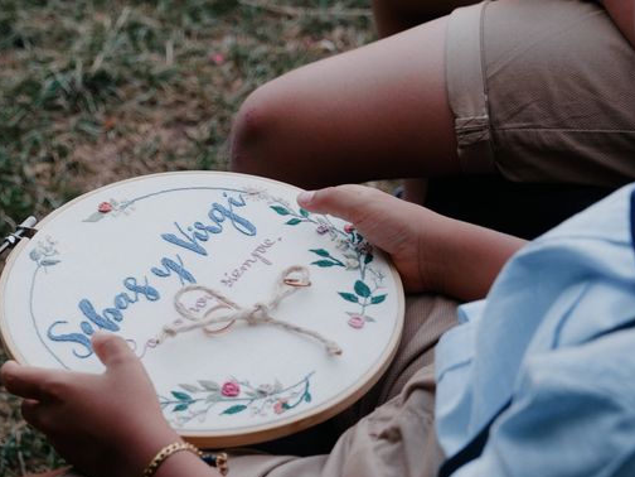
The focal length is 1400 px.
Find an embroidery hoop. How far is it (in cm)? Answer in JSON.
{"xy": [208, 360], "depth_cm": 72.5}
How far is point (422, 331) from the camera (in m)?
0.758
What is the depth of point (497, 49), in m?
0.839
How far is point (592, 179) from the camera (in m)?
0.837
